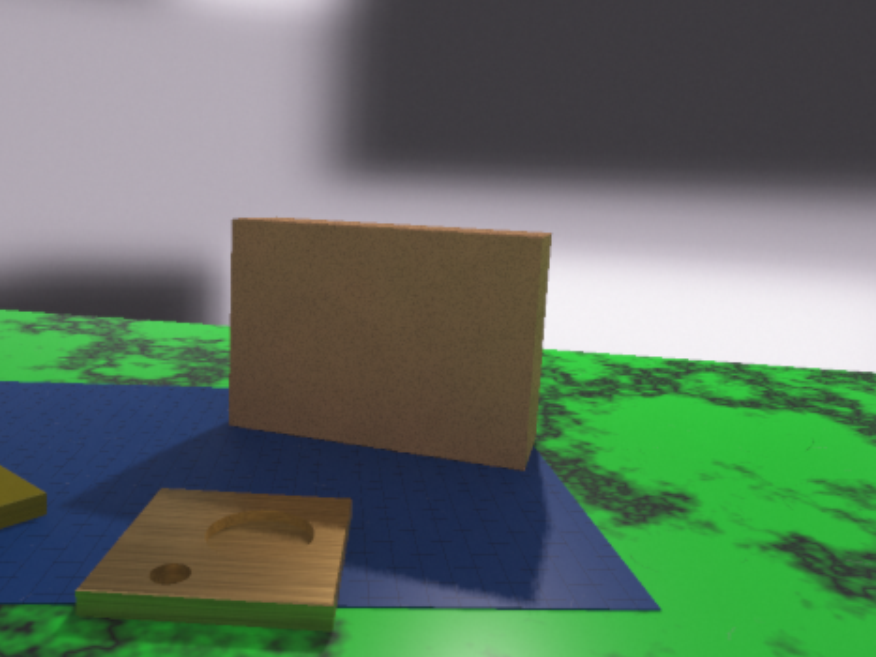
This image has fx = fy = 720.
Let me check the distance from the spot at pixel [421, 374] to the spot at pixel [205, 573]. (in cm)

18.1 cm

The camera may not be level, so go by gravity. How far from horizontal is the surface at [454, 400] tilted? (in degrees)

90 degrees

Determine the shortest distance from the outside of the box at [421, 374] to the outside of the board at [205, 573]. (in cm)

9.2 cm

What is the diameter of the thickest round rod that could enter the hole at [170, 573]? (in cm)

1.5 cm

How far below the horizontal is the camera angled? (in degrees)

10 degrees

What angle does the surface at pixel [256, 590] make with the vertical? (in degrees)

89 degrees

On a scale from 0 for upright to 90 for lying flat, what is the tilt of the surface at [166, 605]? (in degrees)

2 degrees

